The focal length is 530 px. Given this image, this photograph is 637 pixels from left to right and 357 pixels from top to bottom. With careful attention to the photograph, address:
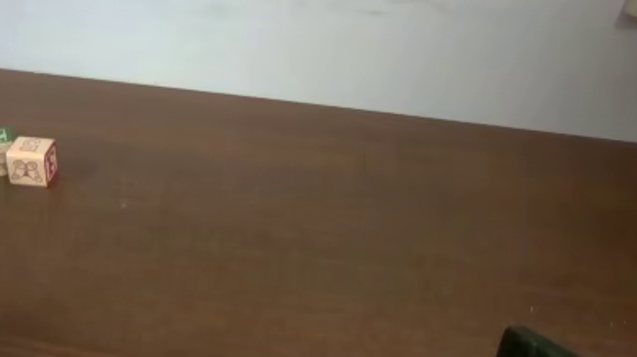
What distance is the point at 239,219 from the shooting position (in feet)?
1.359

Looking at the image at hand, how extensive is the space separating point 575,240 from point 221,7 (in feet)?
1.332

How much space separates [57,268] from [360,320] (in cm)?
20.0

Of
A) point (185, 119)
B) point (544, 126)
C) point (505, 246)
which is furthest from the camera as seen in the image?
point (544, 126)

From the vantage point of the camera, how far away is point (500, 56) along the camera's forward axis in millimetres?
610

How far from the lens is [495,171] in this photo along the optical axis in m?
0.552

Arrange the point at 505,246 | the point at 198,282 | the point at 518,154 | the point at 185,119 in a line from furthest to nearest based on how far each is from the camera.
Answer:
1. the point at 518,154
2. the point at 185,119
3. the point at 505,246
4. the point at 198,282

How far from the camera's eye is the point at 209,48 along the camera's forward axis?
0.590 m

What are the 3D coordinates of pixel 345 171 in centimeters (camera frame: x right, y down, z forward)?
(2.3, -0.7, 50.5)

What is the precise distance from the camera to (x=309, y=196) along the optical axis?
0.461 m

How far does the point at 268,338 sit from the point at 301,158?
22.5 centimetres

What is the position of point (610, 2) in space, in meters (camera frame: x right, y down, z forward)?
(0.295, -0.182, 0.583)

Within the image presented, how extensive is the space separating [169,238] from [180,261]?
0.026 metres

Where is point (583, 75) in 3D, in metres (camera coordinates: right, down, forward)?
(0.288, -0.114, 0.626)

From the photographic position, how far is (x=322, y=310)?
348mm

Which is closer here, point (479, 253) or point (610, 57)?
point (479, 253)

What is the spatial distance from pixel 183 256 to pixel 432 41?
1.240ft

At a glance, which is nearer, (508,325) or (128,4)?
(508,325)

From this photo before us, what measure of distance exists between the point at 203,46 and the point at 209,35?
0.052ft

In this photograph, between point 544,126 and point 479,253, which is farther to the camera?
point 544,126

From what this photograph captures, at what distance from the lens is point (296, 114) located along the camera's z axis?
23.49 inches

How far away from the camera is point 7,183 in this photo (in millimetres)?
401

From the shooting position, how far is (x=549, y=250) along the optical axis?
45.1 cm
